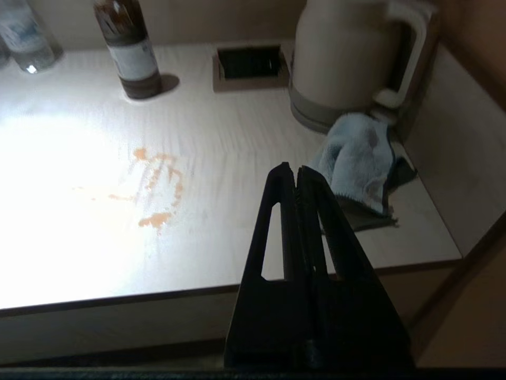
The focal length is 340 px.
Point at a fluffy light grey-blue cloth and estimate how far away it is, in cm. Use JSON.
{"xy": [360, 167], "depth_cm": 37.1}
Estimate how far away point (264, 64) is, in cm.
61.0
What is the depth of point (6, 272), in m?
0.359
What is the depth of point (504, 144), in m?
0.304
